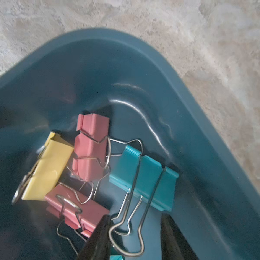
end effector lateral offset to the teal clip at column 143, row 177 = right 0.006 meters
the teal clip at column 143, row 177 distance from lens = 0.120 meters
